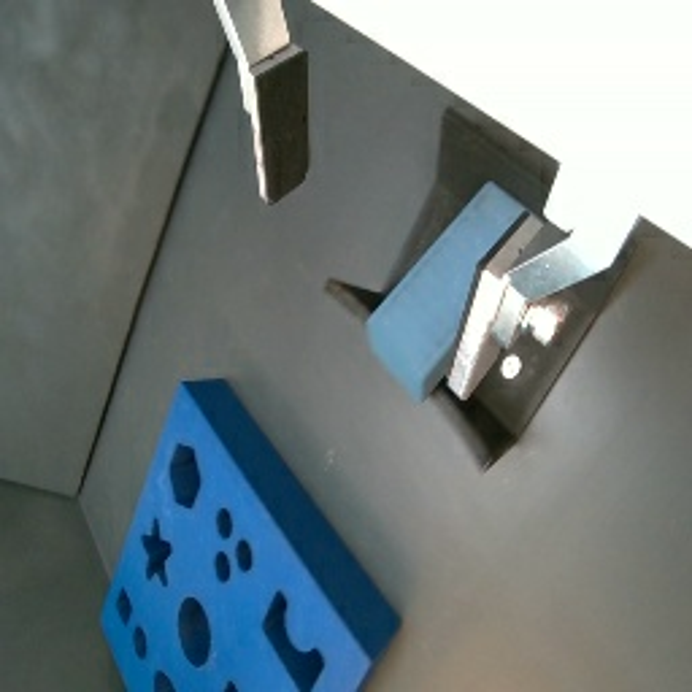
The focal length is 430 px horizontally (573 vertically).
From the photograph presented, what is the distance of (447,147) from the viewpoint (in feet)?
0.872

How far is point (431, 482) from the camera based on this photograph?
29.5 cm

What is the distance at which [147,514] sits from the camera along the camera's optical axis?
390mm

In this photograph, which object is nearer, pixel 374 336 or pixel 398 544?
pixel 374 336

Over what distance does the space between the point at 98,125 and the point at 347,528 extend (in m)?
0.370

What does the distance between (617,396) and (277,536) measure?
0.748ft

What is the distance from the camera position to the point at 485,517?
0.275 metres

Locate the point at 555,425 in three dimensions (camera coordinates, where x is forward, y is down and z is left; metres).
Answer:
(0.253, 0.035, -0.131)

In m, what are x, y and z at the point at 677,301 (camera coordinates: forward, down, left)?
(0.223, -0.019, -0.180)

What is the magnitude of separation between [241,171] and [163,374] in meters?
0.188

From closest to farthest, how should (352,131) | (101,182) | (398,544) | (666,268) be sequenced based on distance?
(666,268) → (398,544) → (352,131) → (101,182)

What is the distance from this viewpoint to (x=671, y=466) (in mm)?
223

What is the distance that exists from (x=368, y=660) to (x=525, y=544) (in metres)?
0.112

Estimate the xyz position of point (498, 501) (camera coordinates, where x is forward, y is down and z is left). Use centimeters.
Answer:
(27.0, 7.3, -10.3)

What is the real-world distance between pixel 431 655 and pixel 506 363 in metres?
0.163

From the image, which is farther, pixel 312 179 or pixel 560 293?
pixel 312 179

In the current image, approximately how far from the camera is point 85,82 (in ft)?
1.300

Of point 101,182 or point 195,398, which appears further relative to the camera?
point 101,182

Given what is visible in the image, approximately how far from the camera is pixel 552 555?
25.3 centimetres

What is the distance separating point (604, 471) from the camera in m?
0.239

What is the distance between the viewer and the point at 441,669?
0.289 metres

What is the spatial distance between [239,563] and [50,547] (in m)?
0.329

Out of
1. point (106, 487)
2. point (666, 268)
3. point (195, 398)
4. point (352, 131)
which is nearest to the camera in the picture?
point (666, 268)
